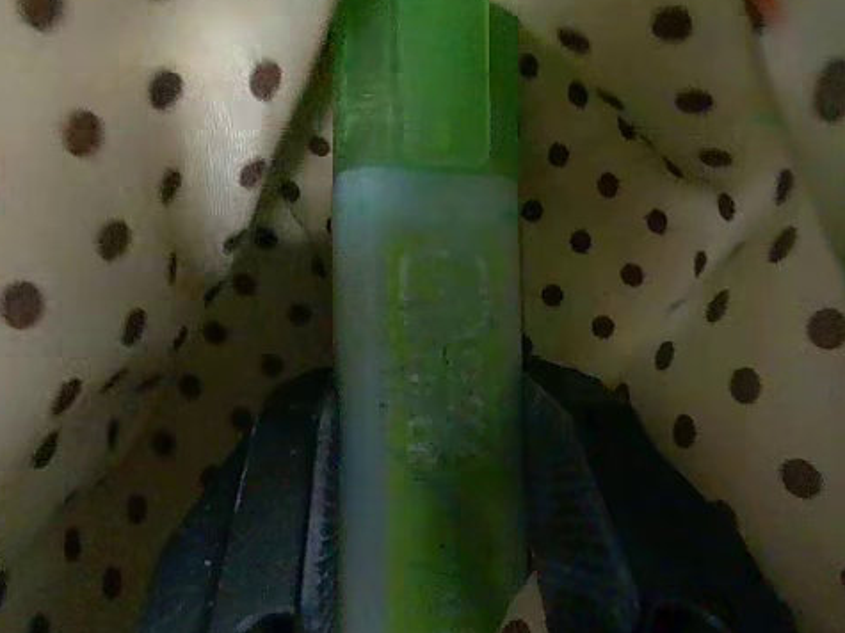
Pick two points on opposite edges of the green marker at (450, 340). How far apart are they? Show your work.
Physical size ≈ 2.2 cm
Edge pixels: (336, 342), (520, 340)
Apparent size = √((520 - 336)² + (342 - 340)²) = 184 px
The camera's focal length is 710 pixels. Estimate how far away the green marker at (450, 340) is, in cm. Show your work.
Distance from the camera = focal length × physical size / apparent size = 710 × 2.2 / 184 = 8.5 cm
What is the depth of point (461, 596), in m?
0.085
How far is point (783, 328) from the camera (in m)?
0.076
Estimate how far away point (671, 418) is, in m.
0.090
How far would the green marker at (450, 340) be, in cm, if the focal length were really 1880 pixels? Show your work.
Distance from the camera = focal length × physical size / apparent size = 1880 × 2.2 / 184 = 22.5 cm
